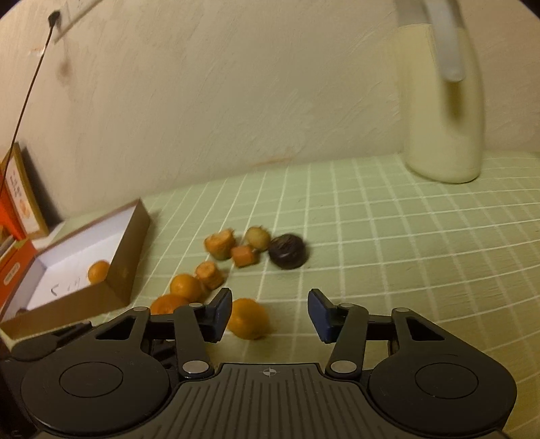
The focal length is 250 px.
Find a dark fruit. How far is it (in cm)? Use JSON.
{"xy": [287, 252], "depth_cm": 23.8}
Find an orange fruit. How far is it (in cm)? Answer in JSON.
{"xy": [248, 322], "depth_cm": 18.1}
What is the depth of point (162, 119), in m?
0.434
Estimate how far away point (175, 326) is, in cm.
7.8
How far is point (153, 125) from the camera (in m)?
0.443
